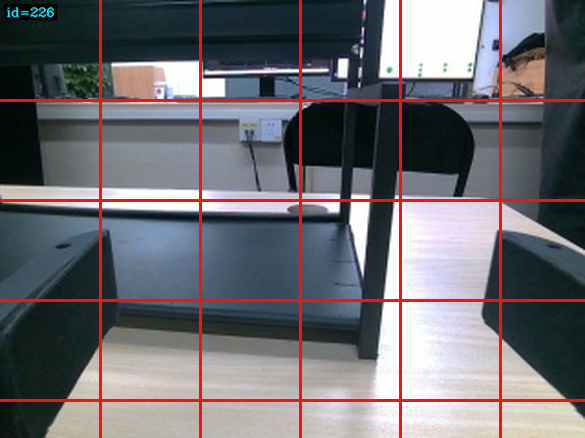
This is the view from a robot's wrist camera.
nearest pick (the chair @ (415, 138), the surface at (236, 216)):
the surface at (236, 216)
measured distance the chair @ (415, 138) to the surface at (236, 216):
24.9 inches
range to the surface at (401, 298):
11.2 inches
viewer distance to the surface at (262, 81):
76.4 inches
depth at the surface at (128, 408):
6.8 inches
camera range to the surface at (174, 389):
7.3 inches
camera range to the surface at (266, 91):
77.2 inches
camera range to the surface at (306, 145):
36.5 inches
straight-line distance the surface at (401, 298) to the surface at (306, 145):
26.9 inches
